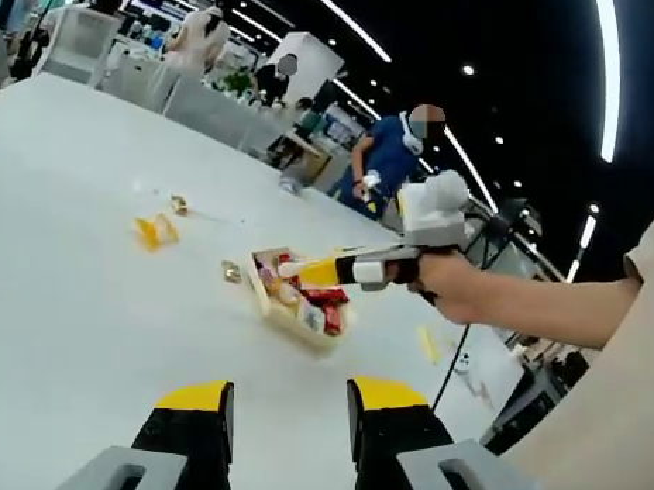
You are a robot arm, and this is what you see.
camera to the spot at (207,327) longer than camera to the spot at (432,414)? Answer yes or no.

yes

Need depth of the spot at (327,202) from the camera. Use centimetres.

about 132.6 centimetres

Does the spot at (179,48) fall at a range of less than 80 centimetres from the camera? Answer yes or no.

no

Estimate the camera's range to the spot at (284,204). Use centimetres.

about 88.6 centimetres

Tell me if the spot at (174,354) is beyond 60 centimetres from the camera. Answer yes or no.

no

